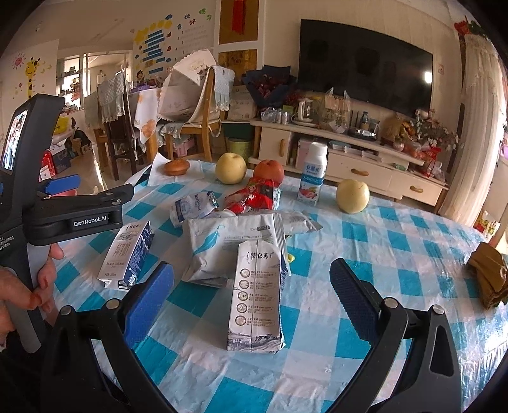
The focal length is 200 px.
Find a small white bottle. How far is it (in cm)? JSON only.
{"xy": [314, 168], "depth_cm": 38.8}
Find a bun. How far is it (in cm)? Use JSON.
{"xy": [175, 168], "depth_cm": 51.7}
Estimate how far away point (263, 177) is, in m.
0.464
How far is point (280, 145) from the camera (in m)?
1.462
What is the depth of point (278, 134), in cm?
142.7
